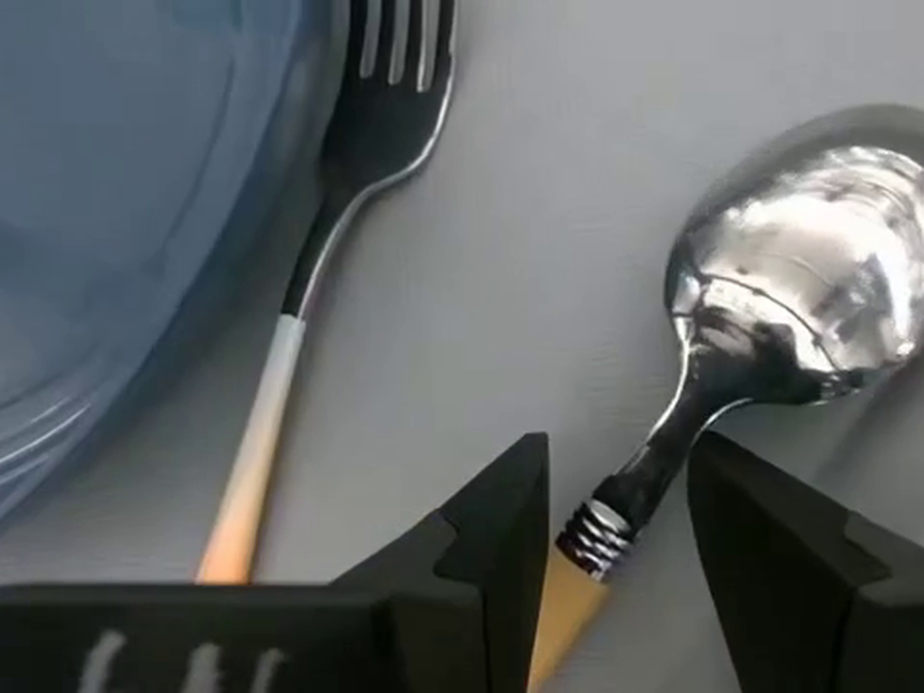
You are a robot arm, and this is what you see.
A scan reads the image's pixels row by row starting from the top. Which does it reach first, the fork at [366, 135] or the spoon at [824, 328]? the fork
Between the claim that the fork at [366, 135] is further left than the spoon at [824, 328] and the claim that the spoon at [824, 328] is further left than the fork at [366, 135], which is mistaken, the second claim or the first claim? the second claim
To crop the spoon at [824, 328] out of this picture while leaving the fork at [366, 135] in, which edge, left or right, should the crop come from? right
